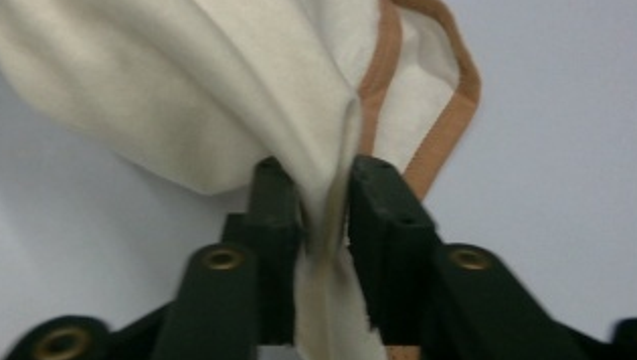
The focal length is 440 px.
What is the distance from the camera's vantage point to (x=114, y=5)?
82 millimetres

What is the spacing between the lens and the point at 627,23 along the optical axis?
226 mm

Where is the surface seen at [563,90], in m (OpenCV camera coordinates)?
(0.106, -0.039, 0.198)

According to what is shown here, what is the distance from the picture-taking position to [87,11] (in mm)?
83

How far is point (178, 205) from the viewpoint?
137mm

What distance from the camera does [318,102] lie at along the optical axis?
9.4 centimetres

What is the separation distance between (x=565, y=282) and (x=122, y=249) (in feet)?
0.492

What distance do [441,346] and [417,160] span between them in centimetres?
10.0

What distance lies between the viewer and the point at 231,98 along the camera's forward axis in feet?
0.289

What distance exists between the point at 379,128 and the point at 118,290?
100mm

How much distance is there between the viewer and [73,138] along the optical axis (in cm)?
13.7

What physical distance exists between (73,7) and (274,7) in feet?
0.133

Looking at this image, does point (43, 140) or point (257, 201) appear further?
point (43, 140)

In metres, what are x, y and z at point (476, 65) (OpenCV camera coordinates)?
(0.067, -0.049, 0.192)

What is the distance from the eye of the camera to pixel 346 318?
10.4cm

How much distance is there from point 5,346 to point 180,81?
3.47 inches

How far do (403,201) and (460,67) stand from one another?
0.119 m

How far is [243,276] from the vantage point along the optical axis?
0.211 feet

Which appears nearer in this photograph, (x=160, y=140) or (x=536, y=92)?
(x=160, y=140)

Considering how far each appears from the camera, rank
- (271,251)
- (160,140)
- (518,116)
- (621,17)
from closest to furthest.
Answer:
(271,251)
(160,140)
(518,116)
(621,17)

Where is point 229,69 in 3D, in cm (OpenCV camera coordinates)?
(-1.8, -2.2, 8.6)

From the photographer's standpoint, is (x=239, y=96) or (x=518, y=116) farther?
(x=518, y=116)

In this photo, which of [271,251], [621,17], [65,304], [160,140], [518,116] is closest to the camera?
[271,251]
